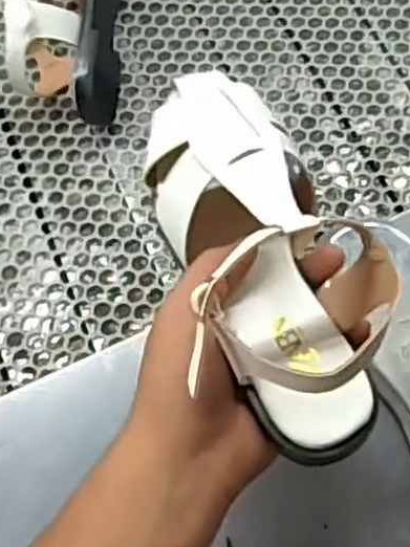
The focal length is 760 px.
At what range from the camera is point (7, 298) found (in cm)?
61.0

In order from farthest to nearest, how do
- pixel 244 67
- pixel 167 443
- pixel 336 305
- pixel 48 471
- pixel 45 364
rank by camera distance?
1. pixel 244 67
2. pixel 45 364
3. pixel 48 471
4. pixel 336 305
5. pixel 167 443

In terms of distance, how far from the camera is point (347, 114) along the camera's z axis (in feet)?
2.086

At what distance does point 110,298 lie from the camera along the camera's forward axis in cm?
59.9

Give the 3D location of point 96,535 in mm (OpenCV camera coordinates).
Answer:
(-51, 124, 375)

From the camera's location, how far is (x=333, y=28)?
667mm

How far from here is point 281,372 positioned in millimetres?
360

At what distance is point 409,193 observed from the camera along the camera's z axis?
602mm

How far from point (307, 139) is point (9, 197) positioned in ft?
0.831

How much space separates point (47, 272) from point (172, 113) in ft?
0.692

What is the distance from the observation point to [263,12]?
2.238 ft

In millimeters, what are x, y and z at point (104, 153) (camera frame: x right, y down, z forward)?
(-85, -102, 645)

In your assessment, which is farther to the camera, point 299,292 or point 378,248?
point 299,292

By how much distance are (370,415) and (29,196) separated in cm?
36.6

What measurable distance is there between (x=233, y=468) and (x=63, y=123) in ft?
1.247

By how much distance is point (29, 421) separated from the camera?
1.783ft

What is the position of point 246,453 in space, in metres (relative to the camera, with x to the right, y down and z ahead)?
(0.022, 0.091, 0.392)

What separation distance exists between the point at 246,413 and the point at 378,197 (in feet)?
0.889

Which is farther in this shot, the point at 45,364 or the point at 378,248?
the point at 45,364

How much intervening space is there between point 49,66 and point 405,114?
31.8 centimetres

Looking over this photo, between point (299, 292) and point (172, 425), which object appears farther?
point (299, 292)

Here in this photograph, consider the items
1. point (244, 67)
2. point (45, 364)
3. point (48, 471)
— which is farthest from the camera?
point (244, 67)

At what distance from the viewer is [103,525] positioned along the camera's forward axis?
37.7 cm
